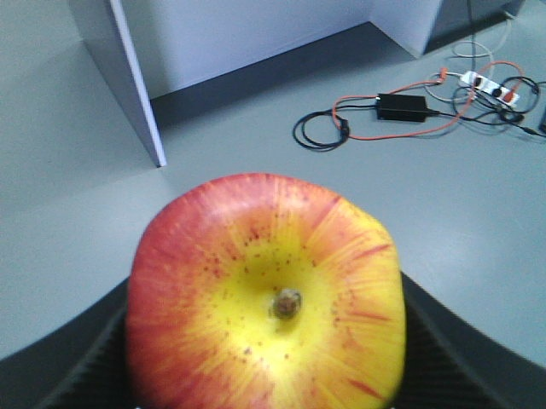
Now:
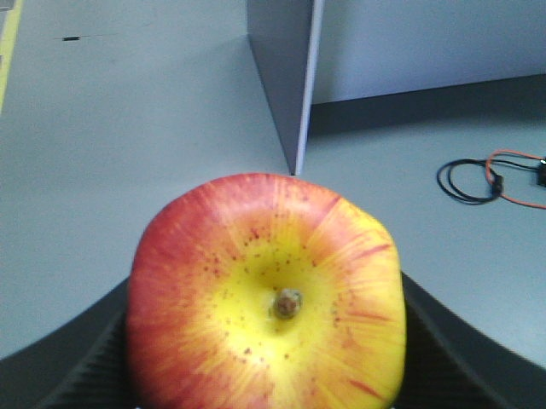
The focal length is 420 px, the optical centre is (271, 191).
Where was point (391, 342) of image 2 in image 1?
moved
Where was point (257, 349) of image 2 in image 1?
moved
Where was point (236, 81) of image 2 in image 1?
[81, 89]
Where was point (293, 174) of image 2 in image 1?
[159, 166]
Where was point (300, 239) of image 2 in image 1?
moved
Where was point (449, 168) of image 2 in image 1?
[301, 124]
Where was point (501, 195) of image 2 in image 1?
[349, 136]
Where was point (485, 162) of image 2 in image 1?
[331, 111]
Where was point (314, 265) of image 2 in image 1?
moved
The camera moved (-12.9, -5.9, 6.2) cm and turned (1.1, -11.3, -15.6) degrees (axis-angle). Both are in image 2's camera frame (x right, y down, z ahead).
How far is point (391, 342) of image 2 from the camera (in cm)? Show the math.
In image 1: it moved, so can't triangulate
Depth by eye ≈ 8.7 cm
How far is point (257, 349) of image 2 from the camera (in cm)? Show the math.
In image 1: it moved, so can't triangulate
Depth by eye ≈ 8.6 cm
